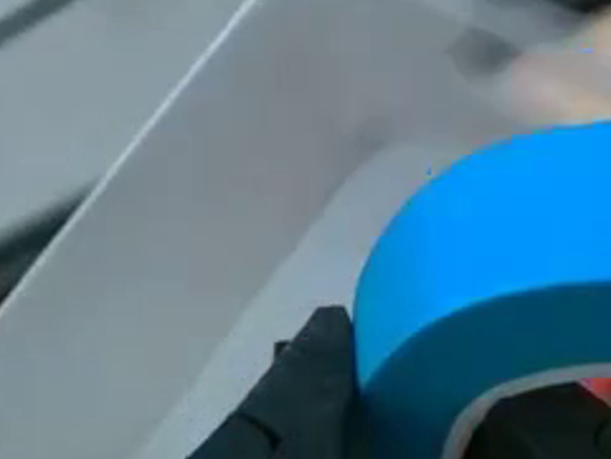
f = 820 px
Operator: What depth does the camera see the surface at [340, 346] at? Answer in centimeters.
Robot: 9.4 centimeters.
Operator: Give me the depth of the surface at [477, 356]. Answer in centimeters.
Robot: 7.7 centimeters.
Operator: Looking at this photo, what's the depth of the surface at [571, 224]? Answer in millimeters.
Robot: 75 millimeters.
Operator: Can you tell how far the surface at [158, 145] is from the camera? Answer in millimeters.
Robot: 200 millimeters.
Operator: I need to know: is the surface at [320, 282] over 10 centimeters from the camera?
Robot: Yes.
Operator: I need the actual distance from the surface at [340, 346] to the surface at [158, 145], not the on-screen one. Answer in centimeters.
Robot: 11.8 centimeters.
